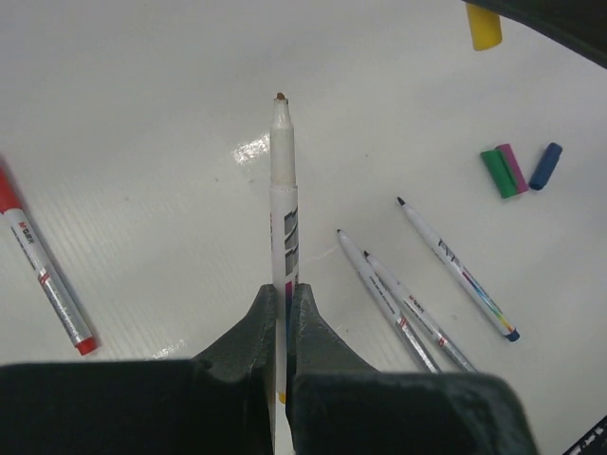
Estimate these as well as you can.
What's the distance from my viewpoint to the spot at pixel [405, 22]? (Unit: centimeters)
30.6 cm.

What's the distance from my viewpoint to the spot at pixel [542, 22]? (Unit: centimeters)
12.3 cm.

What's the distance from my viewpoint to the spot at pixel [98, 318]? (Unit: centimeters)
22.9 cm.

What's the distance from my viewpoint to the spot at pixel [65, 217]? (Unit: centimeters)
23.6 cm.

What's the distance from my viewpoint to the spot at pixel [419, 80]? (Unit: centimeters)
29.9 cm.

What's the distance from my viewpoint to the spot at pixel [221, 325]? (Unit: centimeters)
24.1 cm.

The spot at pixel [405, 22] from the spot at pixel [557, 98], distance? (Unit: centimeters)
15.0 cm.

